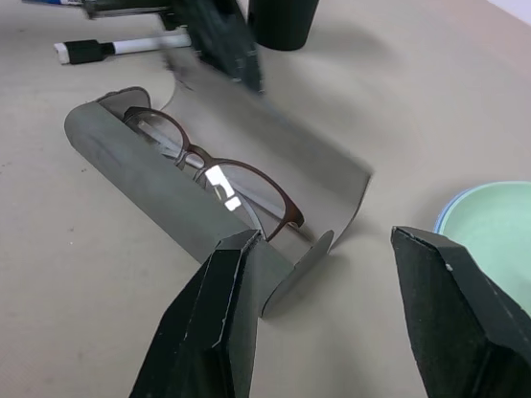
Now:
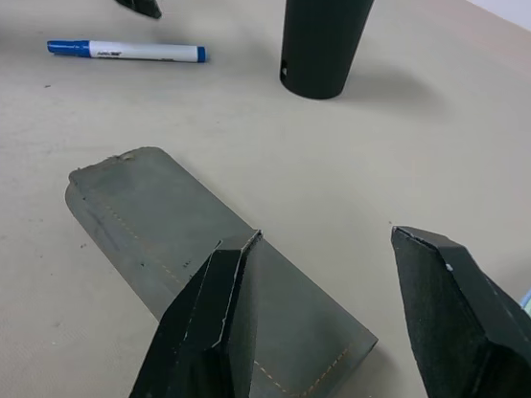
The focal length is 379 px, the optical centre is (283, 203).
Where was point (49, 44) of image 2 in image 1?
out of view
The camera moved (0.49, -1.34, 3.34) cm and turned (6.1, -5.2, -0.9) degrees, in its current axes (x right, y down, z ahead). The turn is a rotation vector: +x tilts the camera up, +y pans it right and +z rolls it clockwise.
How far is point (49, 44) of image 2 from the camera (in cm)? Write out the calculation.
Same point in image 1: out of view, so can't triangulate
Depth: about 29.5 cm
